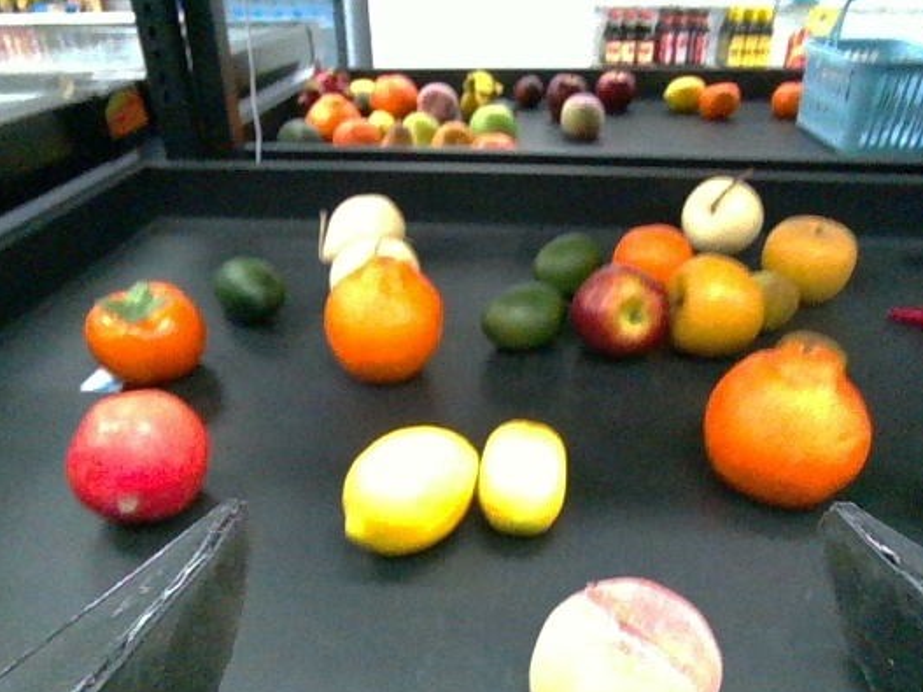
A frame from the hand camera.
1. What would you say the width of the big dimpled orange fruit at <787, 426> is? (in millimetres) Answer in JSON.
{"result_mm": 102}
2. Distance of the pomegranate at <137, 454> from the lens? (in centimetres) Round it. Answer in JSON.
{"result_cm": 41}
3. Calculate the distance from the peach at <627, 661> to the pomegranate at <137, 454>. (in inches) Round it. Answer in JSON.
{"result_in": 12}
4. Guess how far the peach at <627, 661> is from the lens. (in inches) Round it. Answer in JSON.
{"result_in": 11}
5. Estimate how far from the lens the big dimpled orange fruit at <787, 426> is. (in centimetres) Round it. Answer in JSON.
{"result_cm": 42}
